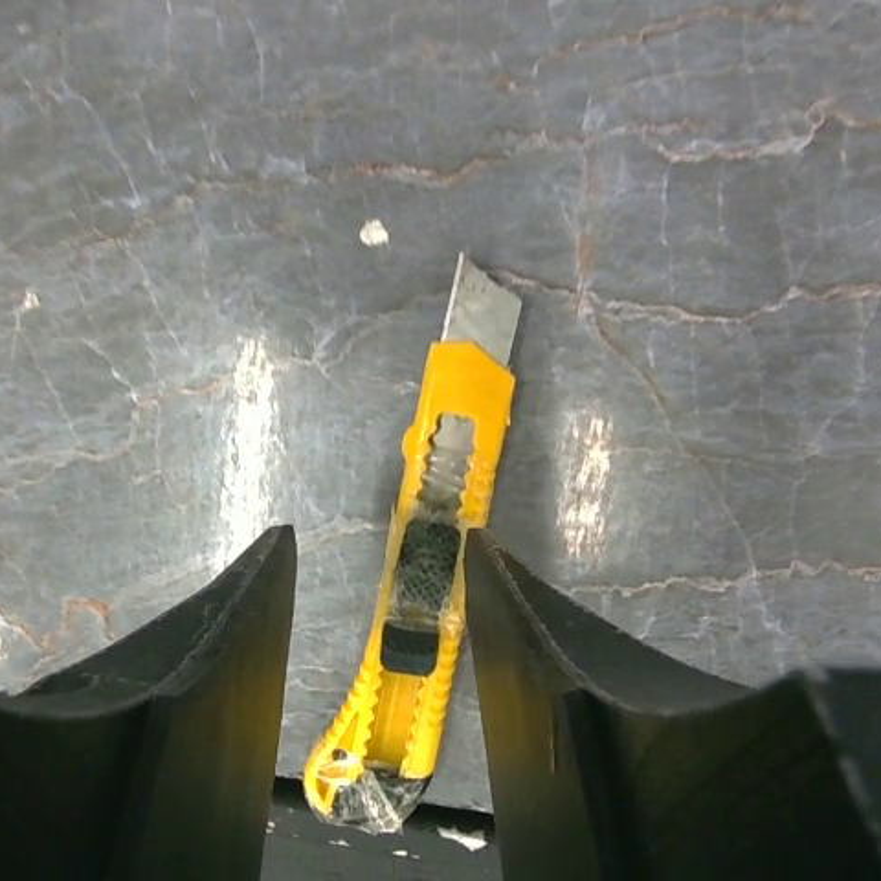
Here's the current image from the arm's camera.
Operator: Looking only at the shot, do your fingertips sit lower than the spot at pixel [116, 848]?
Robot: No.
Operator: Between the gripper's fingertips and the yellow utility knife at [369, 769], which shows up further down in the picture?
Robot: The yellow utility knife at [369, 769].
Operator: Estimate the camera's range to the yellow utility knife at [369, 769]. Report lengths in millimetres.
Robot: 180 millimetres.
